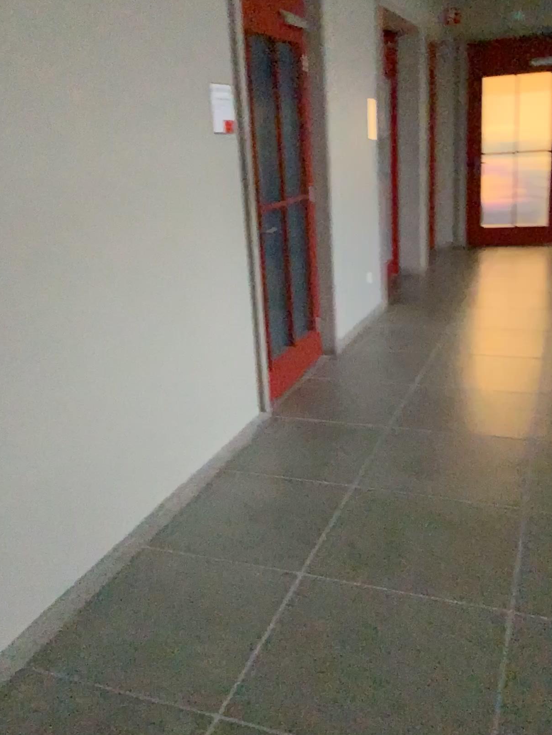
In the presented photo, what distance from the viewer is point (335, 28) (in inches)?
189

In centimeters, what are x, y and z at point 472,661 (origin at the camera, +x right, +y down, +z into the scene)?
(56, 83, 209)

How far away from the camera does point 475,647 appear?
214 cm

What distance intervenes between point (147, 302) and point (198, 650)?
1.29 metres

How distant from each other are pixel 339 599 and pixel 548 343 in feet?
10.5

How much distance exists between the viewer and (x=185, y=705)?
1983mm

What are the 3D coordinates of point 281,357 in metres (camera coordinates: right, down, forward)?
(0.03, -0.06, 4.34)

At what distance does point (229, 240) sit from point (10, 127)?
1.53 meters

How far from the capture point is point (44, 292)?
7.34 feet

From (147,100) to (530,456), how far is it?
226cm

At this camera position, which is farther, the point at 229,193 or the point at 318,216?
the point at 318,216

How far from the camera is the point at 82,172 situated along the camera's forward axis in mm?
2370

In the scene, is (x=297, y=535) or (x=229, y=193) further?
(x=229, y=193)

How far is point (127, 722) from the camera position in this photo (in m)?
1.94

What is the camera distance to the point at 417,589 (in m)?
2.42

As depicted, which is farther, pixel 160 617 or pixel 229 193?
pixel 229 193

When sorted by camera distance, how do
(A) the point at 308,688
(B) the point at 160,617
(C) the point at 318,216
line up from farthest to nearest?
(C) the point at 318,216, (B) the point at 160,617, (A) the point at 308,688

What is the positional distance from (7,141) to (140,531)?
152 cm

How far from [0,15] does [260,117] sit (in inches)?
83.5

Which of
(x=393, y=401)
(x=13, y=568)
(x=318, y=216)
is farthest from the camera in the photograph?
(x=318, y=216)

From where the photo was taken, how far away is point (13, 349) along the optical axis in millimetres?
2127

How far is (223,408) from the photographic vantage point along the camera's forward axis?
3.52 meters

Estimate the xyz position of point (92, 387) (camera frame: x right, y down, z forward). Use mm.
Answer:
(-634, 70, 2513)
